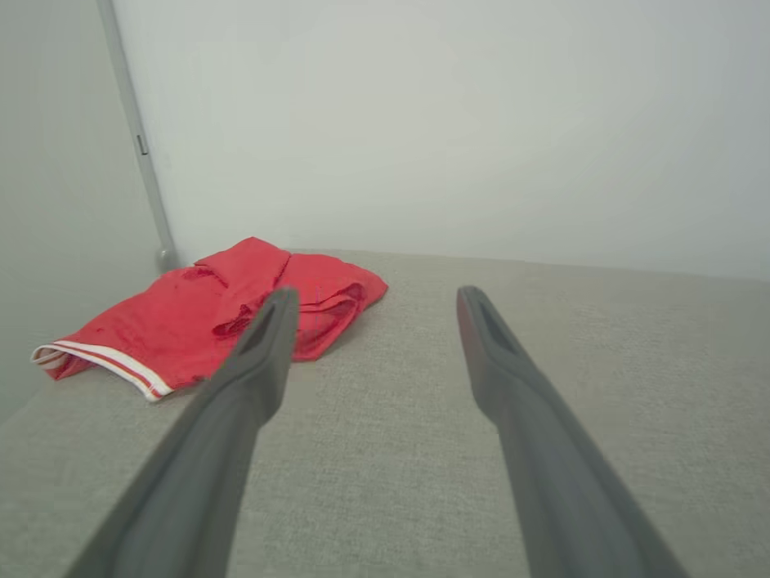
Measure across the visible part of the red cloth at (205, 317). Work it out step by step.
Physical span ≈ 31.1 cm
Edge pixels: (33, 362), (375, 274)
Span in the image = √((375 − 33)² + (362 − 274)²) = 353 px
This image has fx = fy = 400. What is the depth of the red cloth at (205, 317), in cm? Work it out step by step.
Depth = focal length × physical span ÷ span in the image = 400 × 31.1 ÷ 353 = 35.2 cm
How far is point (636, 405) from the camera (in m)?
0.277
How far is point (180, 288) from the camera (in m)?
0.383
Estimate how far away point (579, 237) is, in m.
0.667
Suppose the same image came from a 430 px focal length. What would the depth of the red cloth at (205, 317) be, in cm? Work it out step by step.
Depth = focal length × physical span ÷ span in the image = 430 × 31.1 ÷ 353 = 37.9 cm
